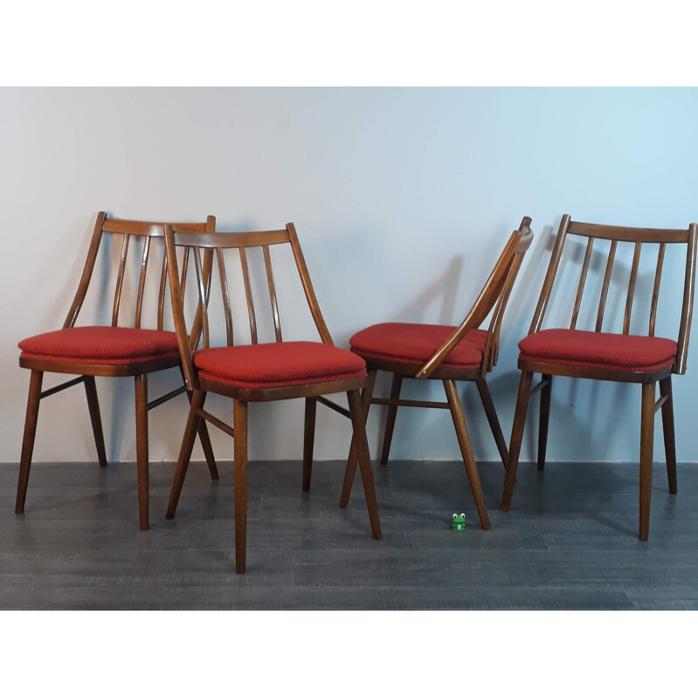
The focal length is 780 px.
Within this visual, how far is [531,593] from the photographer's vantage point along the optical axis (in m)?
1.88

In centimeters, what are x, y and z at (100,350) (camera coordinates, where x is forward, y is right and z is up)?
(220, -70, 0)

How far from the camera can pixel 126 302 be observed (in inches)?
108

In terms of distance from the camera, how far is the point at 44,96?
2629 millimetres

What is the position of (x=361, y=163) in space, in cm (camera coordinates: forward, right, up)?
(269, 4, 64)

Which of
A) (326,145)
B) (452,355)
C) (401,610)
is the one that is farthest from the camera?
(326,145)

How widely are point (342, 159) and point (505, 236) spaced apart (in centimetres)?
63

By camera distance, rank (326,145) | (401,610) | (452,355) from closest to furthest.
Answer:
(401,610), (452,355), (326,145)

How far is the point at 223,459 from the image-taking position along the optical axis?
286 centimetres

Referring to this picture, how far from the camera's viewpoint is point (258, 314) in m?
2.78

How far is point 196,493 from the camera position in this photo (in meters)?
2.53

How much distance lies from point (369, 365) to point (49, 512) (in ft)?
3.52

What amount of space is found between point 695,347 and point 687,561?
103 cm

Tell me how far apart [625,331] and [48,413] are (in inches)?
80.5

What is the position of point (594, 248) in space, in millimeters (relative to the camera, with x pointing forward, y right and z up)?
(2775, 874, 358)

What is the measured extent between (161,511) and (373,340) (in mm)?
832

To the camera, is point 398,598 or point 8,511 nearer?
point 398,598

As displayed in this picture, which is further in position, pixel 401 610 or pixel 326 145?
pixel 326 145

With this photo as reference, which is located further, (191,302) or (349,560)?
(191,302)

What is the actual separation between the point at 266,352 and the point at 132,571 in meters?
0.66

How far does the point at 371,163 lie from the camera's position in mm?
2695

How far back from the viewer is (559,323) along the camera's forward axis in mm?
2832

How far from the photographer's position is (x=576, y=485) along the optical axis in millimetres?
2642
